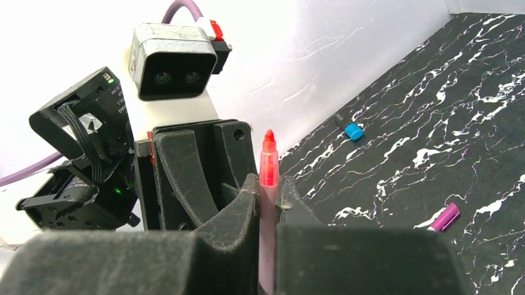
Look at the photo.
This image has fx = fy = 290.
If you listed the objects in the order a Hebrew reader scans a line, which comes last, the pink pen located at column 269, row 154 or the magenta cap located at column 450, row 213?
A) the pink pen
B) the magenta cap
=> A
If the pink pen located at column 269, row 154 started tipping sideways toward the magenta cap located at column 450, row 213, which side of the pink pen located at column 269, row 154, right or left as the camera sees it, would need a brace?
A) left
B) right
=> B
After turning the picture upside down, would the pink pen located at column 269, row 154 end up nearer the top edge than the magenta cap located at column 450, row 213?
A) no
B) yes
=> A
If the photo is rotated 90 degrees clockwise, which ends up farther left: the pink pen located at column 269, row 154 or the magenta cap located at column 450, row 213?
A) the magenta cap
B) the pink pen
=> A
